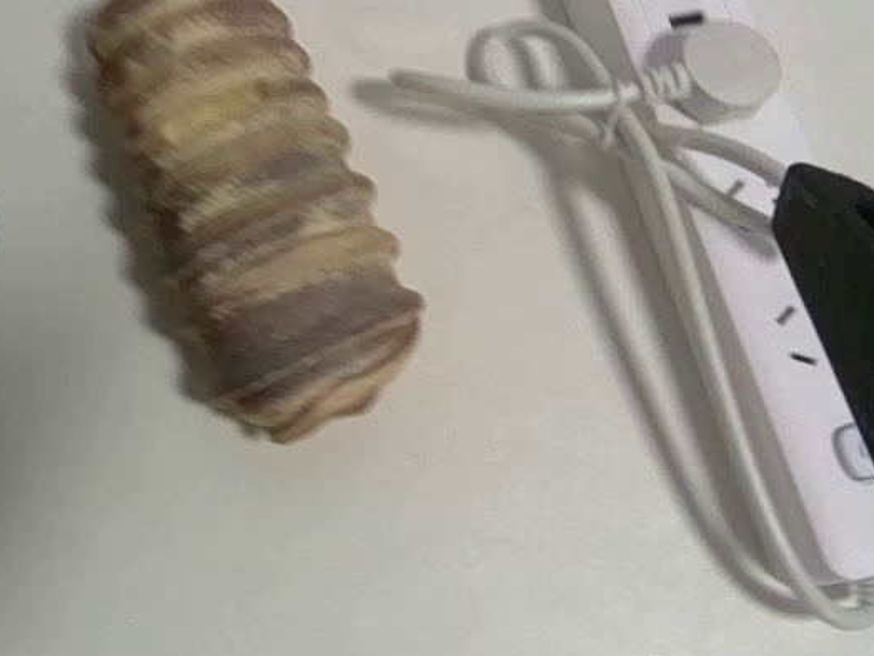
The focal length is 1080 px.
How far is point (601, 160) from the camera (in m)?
0.373
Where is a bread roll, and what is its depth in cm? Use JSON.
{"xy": [248, 198], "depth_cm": 31.3}
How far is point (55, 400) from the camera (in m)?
0.332
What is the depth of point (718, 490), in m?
0.342
